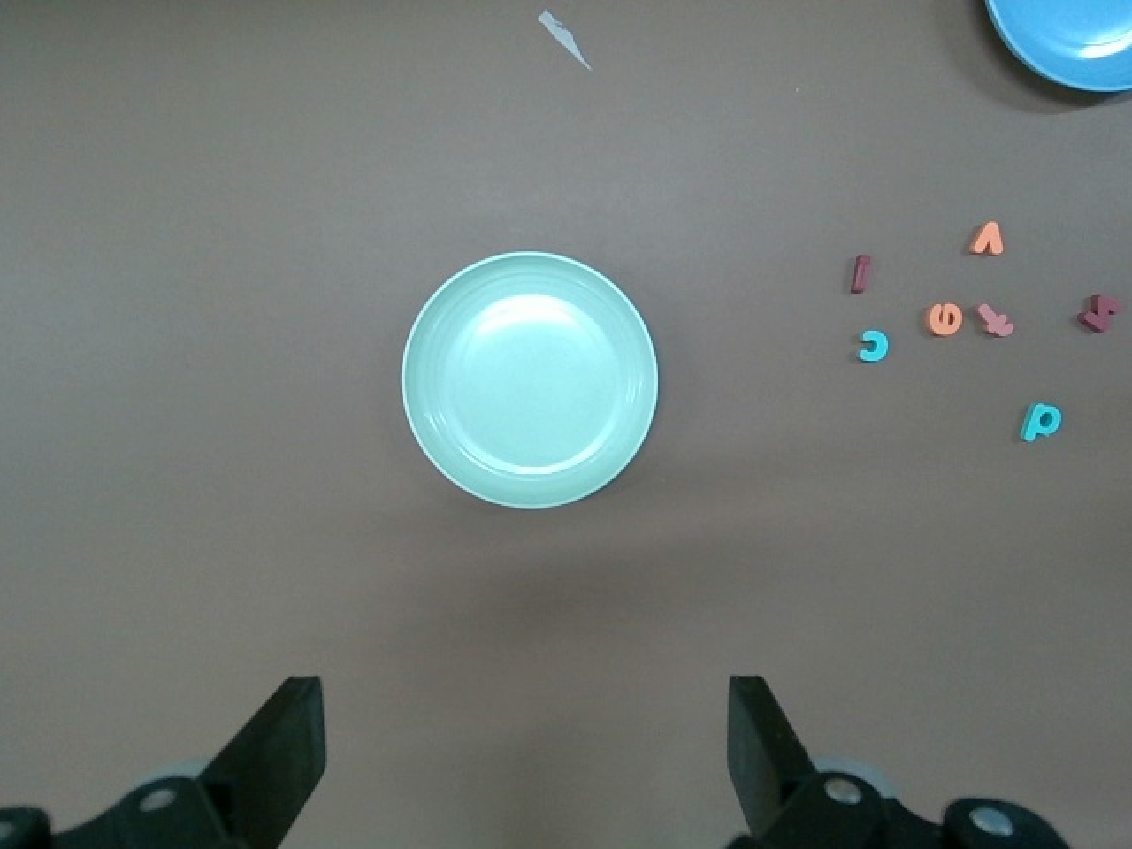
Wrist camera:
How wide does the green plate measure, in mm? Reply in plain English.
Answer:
I'd put it at 196 millimetres.
